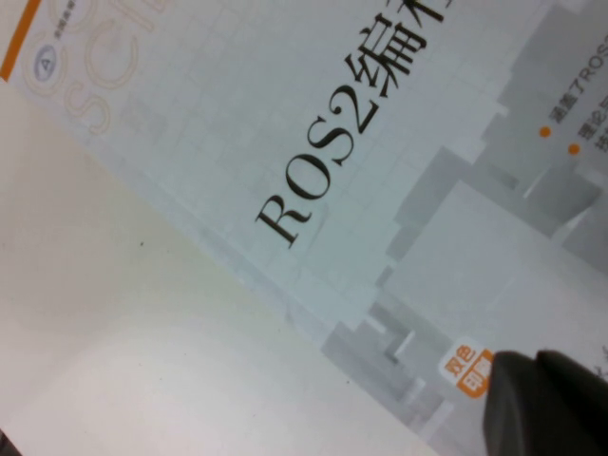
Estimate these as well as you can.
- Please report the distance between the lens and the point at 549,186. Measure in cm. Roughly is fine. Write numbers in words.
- Sixteen centimetres.
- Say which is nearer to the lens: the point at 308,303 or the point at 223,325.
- The point at 308,303.
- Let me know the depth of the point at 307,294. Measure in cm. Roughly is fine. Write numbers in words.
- Nineteen centimetres.
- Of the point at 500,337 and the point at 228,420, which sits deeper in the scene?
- The point at 228,420.
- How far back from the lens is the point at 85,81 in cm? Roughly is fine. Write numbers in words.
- Twenty-three centimetres.
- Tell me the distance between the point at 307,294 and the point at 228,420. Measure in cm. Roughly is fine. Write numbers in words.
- Eight centimetres.
